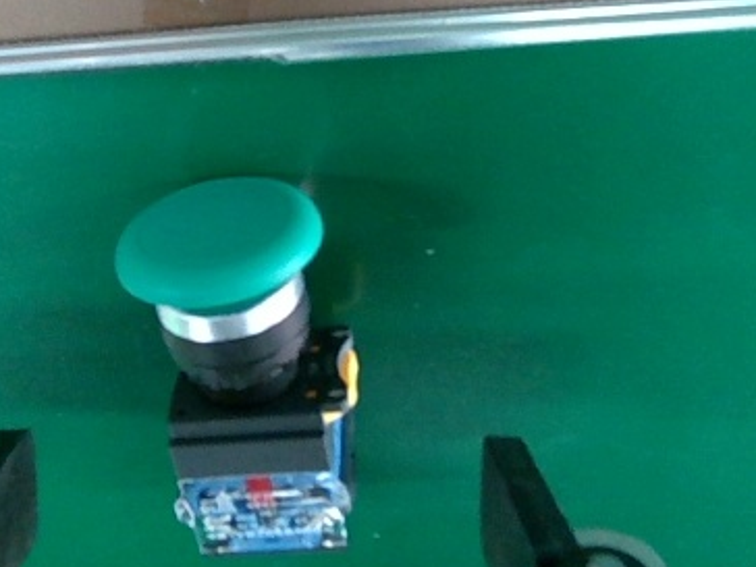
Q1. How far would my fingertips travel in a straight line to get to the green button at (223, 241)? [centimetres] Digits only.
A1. 4.9

